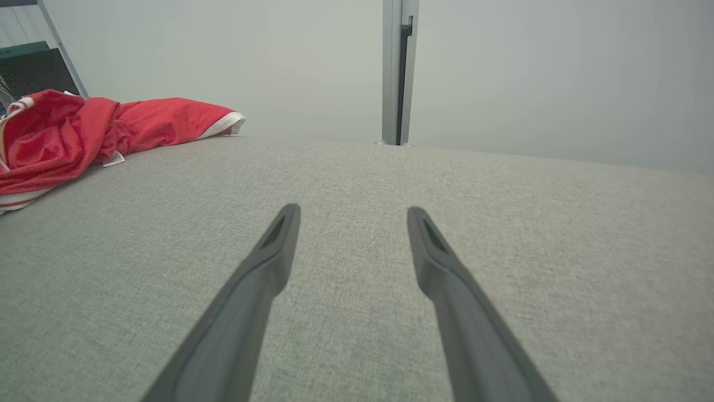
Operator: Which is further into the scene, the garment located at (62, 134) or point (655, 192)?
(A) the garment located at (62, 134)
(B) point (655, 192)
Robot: A
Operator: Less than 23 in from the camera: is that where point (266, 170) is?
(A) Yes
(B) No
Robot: A
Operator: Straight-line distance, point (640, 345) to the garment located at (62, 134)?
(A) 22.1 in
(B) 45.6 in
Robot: A
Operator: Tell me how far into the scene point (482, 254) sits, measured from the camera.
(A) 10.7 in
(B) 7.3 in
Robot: B
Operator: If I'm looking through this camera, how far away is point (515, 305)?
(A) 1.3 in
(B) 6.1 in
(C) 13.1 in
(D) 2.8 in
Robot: B
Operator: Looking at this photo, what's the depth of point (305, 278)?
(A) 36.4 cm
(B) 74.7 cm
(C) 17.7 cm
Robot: C
